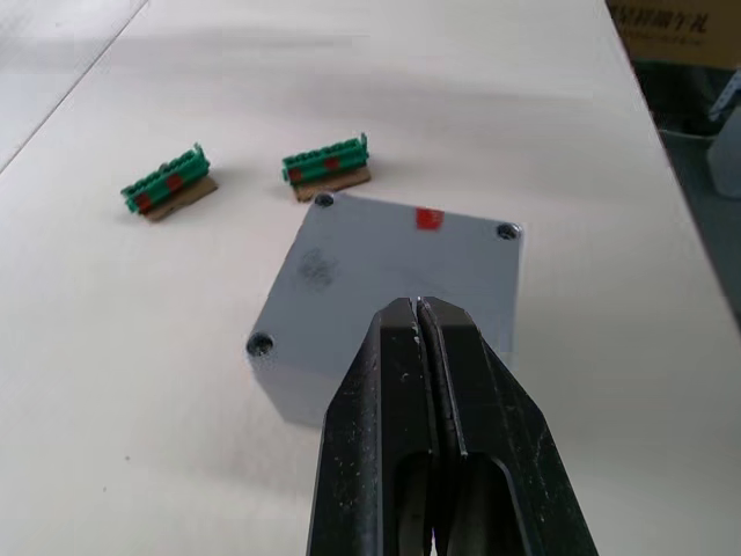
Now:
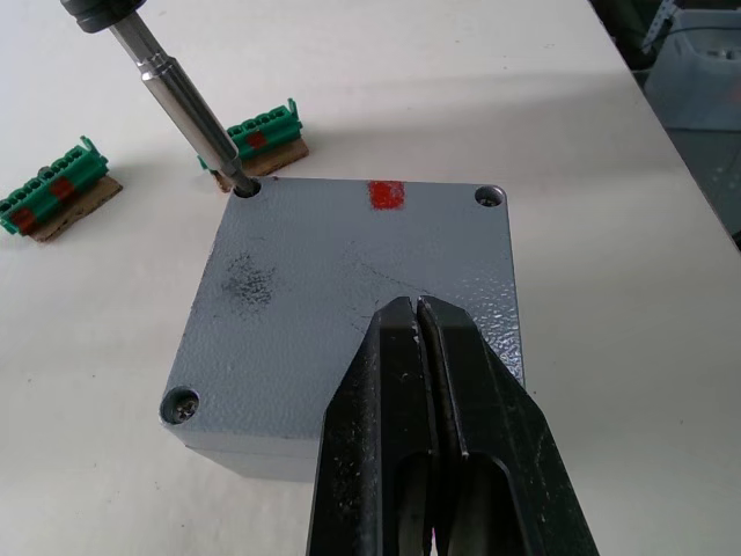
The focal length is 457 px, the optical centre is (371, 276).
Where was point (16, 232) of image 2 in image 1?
[135, 211]
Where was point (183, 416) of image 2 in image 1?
[260, 354]
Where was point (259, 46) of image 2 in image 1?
[342, 85]
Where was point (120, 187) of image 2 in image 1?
[216, 186]
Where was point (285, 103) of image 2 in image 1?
[358, 136]
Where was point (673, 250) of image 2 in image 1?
[672, 300]
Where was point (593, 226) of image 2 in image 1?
[604, 270]
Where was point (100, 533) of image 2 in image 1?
[173, 445]
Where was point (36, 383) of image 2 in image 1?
[137, 328]
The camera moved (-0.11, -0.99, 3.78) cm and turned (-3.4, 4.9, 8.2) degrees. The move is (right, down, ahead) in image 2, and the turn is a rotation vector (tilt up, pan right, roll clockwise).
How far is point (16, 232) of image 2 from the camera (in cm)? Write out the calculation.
Same point in image 1: (135, 211)
Lens distortion: small
With the camera's turn undone = (135, 211) rotated by (3.4, -4.9, -8.2) degrees = (71, 219)
Disparity in x = 71 - 16 = 55 px
Pixels from centre = 71 - 371 = -300 px
Depth = (focal length × move right - pixels from centre × move ahead) / disparity = (457 × (-0.11) - (-300) × 3.78) / 55 = (-50.27 - (-1134)) / 55 = 1083.73 / 55 = 19.7 cm
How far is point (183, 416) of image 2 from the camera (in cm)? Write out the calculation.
Same point in image 1: (260, 354)
Lens distortion: small
With the camera's turn undone = (260, 354) rotated by (3.4, -4.9, -8.2) degrees = (230, 346)
Disparity in y = 346 - 416 = -70 px
Pixels from centre = 346 - 276 = 70 px
Depth = (focal length × move down - pixels from centre × move ahead) / disparity = (457 × (-0.99) - 70 × 3.78) / (-70) = (-452.43 - 264.6) / (-70) = -717.03 / (-70) = 10.2 cm
